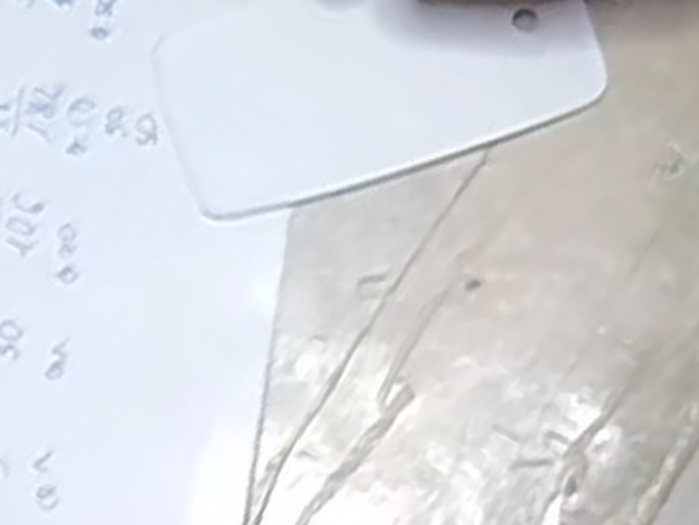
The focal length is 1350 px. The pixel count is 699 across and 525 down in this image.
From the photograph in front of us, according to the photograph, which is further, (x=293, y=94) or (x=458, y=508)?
(x=293, y=94)

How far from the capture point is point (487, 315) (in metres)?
0.31

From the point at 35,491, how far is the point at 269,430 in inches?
2.13

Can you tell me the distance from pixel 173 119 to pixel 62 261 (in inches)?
1.69

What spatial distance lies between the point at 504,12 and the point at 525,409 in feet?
0.32

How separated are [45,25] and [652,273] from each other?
0.518 feet

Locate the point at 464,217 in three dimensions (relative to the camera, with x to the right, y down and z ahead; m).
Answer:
(0.027, -0.010, 0.316)

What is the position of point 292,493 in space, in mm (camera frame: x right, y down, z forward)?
(-13, 52, 304)

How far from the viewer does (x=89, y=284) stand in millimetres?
320

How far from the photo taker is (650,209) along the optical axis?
0.31 meters

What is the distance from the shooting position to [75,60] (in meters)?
0.34

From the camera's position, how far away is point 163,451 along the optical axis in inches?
12.13

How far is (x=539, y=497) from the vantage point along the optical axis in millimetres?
298

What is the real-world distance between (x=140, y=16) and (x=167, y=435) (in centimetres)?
10.3

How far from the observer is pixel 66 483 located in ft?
1.01

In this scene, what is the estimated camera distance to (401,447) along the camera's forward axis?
11.97 inches

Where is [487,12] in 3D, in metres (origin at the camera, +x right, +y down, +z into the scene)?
(0.033, -0.060, 0.330)

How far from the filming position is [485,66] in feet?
1.07

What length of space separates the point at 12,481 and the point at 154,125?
0.09m
